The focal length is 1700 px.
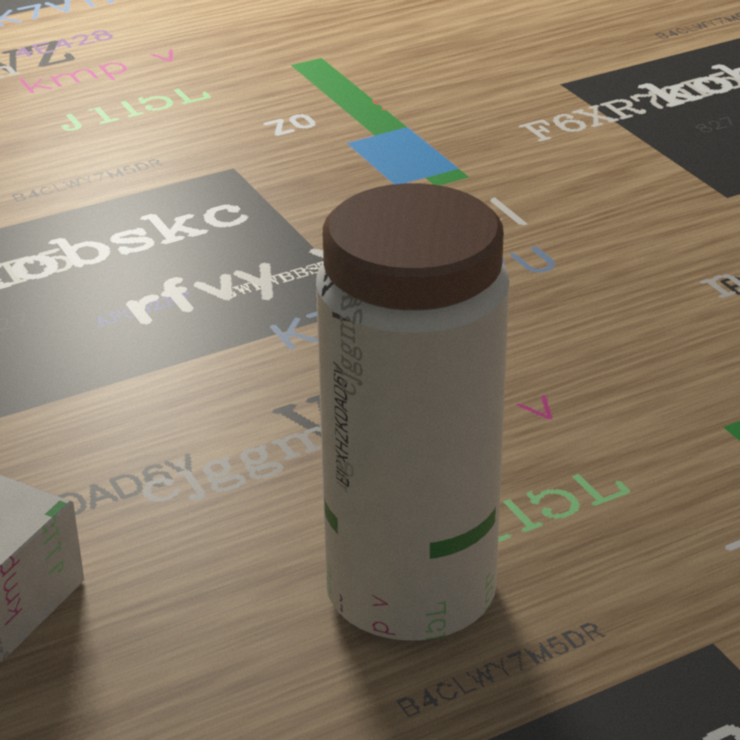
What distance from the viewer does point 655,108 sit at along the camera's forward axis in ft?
3.034

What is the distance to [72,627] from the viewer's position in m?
0.596

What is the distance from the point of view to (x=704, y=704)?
1.848 ft

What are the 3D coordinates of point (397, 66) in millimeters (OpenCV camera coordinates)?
(15, -174, 972)

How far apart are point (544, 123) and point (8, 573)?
45.0 cm

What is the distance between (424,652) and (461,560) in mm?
40

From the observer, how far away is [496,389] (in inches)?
21.23

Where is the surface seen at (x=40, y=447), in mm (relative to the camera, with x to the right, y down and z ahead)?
(-132, 31, 681)

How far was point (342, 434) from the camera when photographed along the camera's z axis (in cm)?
54.2

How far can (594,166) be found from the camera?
0.871 m

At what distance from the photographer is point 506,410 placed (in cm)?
69.9

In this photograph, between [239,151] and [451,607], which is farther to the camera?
[239,151]

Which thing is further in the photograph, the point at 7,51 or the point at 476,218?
the point at 7,51

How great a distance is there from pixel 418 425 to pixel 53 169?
407 millimetres

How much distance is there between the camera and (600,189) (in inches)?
33.52

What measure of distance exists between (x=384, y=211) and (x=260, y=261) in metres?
0.275

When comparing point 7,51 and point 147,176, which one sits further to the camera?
point 7,51
